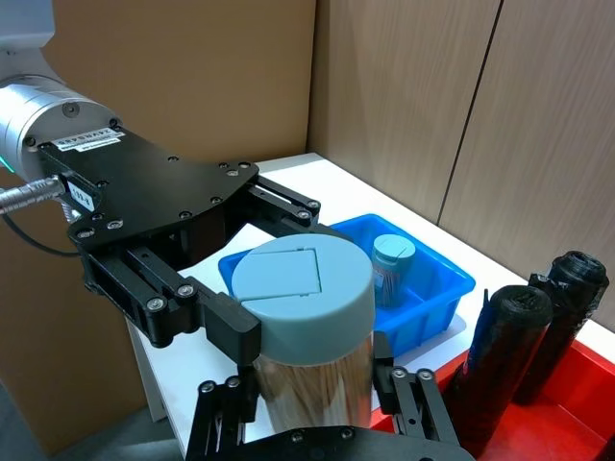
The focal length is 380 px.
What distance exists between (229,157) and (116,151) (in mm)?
648

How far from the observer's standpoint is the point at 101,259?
0.423 feet

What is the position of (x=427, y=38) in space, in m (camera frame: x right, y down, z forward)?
(0.187, -0.297, 0.580)

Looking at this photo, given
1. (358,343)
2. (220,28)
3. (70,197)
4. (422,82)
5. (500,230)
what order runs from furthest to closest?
(220,28) > (422,82) > (500,230) > (70,197) > (358,343)

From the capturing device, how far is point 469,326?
1.517ft

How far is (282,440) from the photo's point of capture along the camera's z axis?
11.1 cm

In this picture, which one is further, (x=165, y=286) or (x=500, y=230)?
(x=500, y=230)

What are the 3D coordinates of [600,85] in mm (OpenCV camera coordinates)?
(328, -162, 419)

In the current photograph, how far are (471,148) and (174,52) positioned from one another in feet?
1.699

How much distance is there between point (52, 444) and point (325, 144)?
38.75 inches

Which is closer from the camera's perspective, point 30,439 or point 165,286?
point 165,286

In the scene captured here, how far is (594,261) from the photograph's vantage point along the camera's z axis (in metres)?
0.303

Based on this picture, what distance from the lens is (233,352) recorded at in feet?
0.412

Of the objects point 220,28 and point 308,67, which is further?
point 308,67

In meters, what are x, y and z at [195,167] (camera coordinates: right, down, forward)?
(-0.052, -0.030, 0.177)

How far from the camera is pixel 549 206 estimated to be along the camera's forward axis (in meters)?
0.496

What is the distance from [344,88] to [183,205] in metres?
0.682

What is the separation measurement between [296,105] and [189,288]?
0.777 meters

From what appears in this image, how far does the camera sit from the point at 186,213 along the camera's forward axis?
0.150 metres

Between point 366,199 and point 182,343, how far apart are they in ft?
1.473

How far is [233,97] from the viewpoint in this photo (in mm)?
751

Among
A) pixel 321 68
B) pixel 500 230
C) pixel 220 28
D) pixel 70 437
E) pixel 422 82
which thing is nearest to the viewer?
pixel 500 230

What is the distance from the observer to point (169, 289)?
0.123 meters
